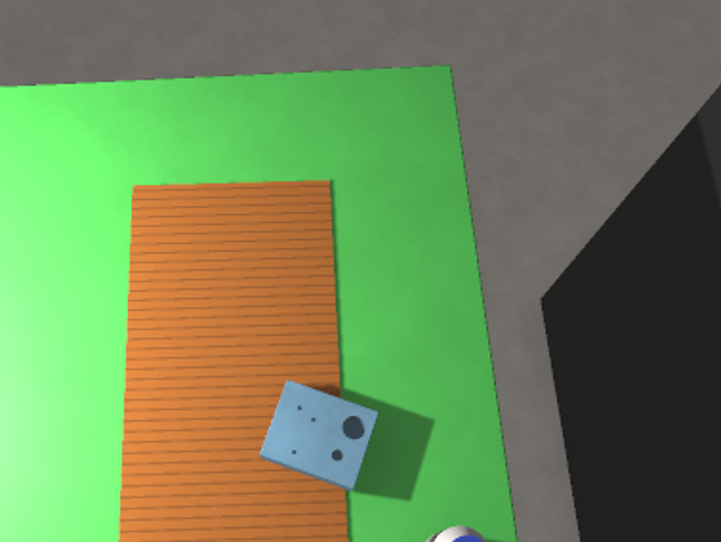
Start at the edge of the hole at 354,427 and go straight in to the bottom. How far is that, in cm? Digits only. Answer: 2.1
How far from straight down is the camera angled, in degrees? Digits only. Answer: 20
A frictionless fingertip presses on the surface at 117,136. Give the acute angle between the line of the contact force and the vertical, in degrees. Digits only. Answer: 0
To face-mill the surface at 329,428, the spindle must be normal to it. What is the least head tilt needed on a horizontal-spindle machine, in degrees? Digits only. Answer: 90
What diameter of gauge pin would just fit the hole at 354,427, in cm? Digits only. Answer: 2.1
